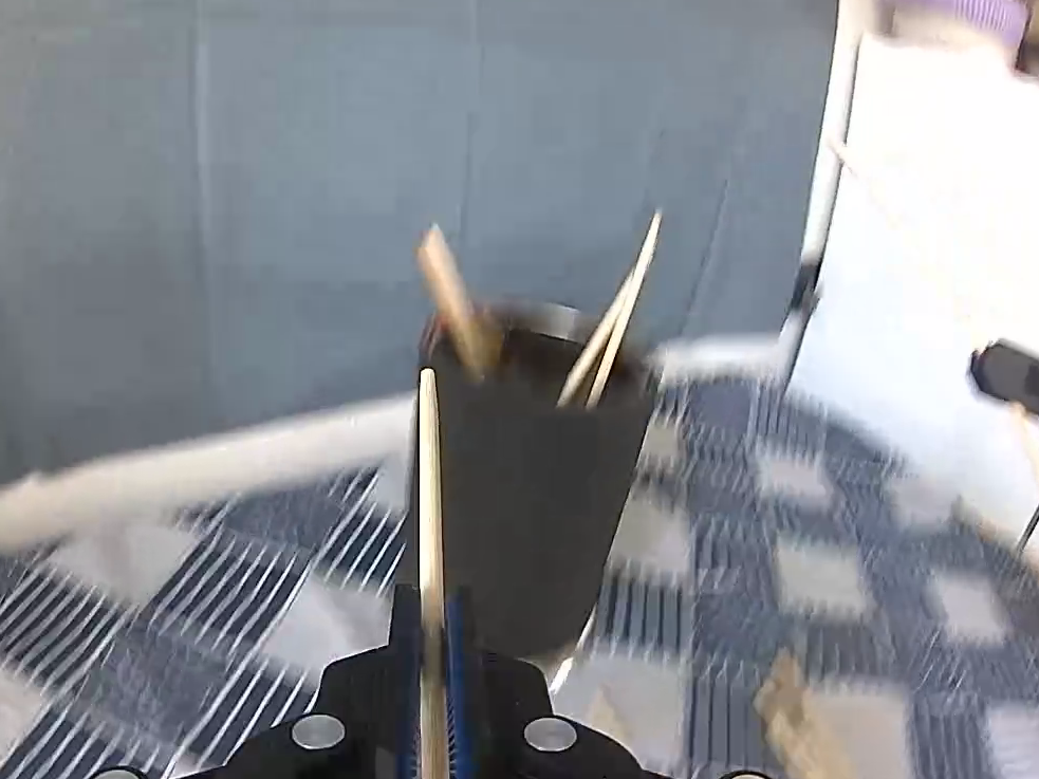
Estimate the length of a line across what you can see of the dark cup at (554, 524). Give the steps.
Actual size ≈ 17.5 cm
Edge pixels: (533, 306), (567, 647)
Apparent size = √((567 − 533)² + (647 − 306)²) = 343 px
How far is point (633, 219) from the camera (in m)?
0.585
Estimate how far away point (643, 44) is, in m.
0.488
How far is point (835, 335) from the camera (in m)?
0.827
